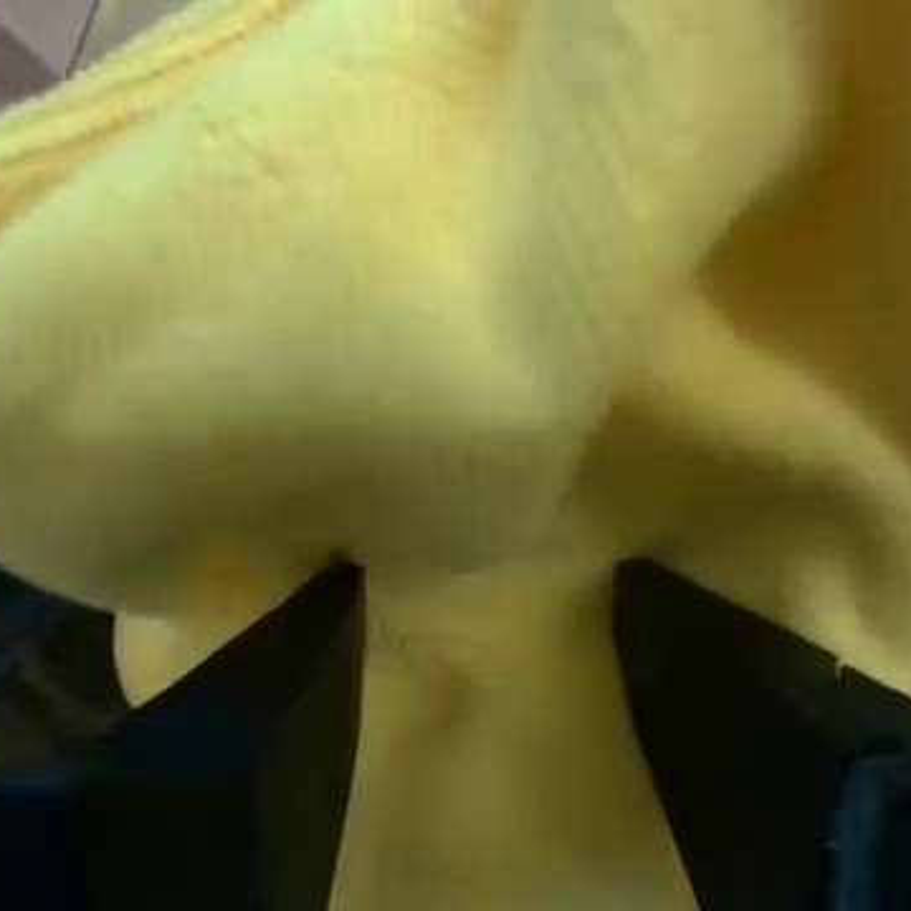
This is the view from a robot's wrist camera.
The yellow towel @ (x=484, y=631) lies roughly 6 millimetres from the fingertips.
